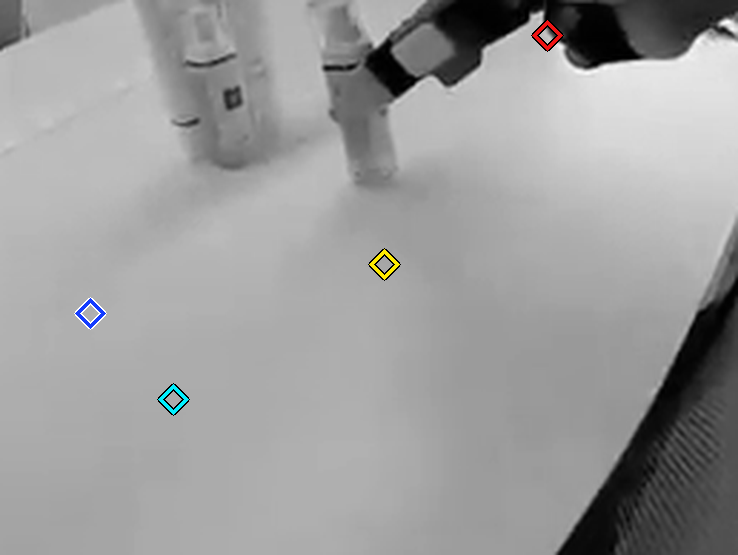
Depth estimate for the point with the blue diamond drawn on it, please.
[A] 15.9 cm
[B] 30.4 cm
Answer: B
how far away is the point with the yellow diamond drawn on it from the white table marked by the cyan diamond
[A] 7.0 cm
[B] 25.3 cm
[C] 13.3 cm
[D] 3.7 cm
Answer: C
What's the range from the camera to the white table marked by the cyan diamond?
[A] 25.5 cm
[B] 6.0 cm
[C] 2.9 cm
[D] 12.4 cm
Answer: A
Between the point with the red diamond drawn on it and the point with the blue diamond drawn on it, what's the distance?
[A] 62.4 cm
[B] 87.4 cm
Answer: A
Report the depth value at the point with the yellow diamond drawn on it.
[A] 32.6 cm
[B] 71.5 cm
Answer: A
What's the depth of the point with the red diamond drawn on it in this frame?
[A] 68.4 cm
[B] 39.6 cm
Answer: A
